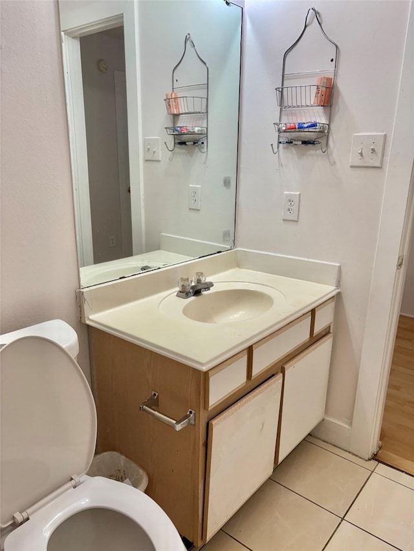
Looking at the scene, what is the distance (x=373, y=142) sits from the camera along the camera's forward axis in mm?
1492

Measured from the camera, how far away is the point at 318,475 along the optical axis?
5.58 feet

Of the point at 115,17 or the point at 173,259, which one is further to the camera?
the point at 173,259

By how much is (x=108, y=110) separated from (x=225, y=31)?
0.74 metres

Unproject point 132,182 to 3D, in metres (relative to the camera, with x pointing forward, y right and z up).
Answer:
(1.52, -0.29, 0.36)

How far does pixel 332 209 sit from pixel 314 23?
733mm

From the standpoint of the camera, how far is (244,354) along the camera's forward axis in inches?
47.8

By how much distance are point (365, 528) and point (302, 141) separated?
1.53 metres

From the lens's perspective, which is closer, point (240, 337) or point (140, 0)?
point (240, 337)

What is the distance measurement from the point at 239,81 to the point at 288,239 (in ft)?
2.49

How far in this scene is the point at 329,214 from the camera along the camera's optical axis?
1.66 metres

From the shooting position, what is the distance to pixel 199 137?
1.78m

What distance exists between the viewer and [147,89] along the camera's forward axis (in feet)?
4.99

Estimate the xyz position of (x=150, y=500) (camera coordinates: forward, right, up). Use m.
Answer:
(1.04, -0.15, -0.60)

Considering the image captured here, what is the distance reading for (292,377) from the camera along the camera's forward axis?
4.89 ft

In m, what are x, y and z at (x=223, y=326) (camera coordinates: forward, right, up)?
(1.28, 0.05, -0.17)

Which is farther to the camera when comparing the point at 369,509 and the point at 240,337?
the point at 369,509

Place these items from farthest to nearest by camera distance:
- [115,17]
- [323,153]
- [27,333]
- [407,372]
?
[407,372] → [323,153] → [115,17] → [27,333]

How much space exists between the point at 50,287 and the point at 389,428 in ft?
5.88

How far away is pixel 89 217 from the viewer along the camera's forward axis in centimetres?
133

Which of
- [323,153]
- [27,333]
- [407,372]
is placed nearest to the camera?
[27,333]

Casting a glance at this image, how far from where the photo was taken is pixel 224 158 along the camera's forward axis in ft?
6.15

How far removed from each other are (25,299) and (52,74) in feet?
2.12
